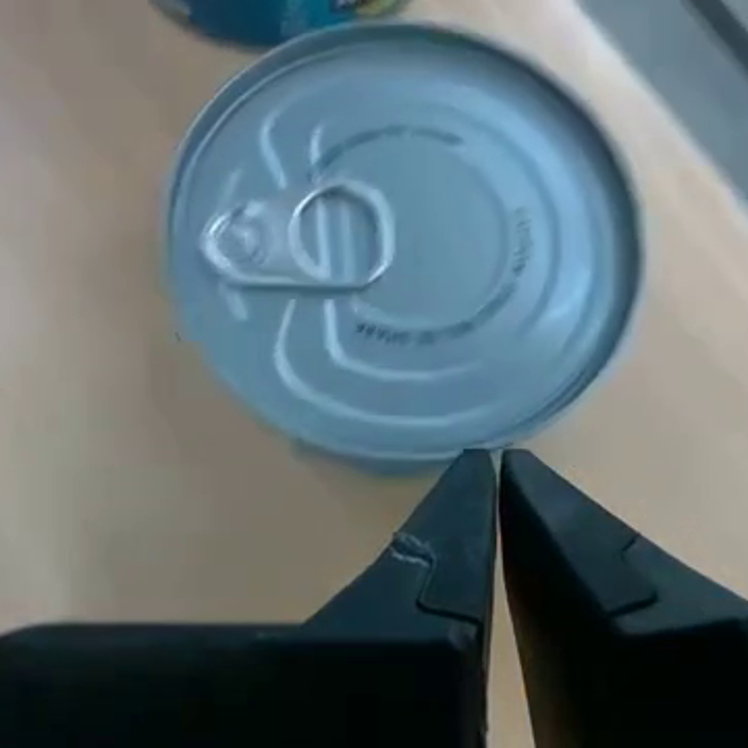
the silver pull-tab tin seen at 254,250_width (m)	0.020
the silver-topped can seen at 402,235 z distance from camera (m)	0.135
the silver pull-tab tin seen at 254,250 depth value (m)	0.136
